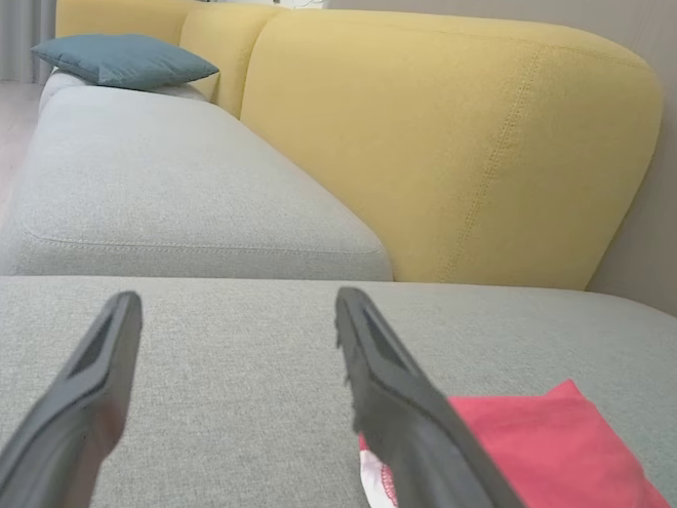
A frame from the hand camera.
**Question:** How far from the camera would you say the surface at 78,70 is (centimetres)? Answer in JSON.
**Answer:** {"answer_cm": 150.0}

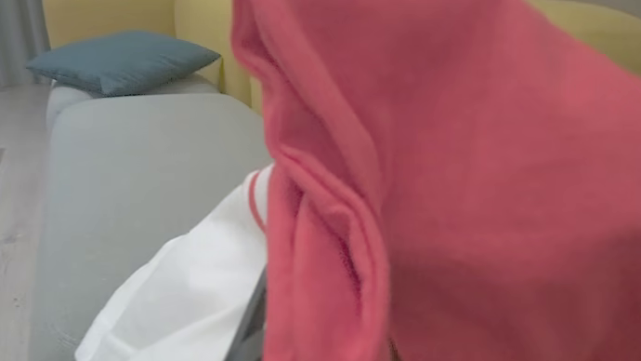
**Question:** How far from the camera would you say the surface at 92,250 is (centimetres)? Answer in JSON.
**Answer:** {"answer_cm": 59.6}

